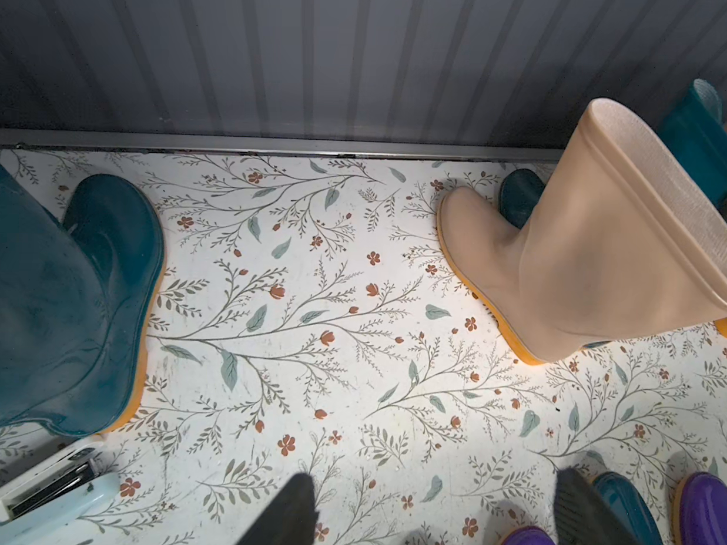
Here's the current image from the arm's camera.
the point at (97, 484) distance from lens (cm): 35.5
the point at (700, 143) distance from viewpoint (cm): 26.9
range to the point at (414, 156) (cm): 56.1
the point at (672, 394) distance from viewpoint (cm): 46.0
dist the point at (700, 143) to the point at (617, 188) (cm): 9.2
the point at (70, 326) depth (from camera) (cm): 30.5
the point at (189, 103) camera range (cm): 51.2
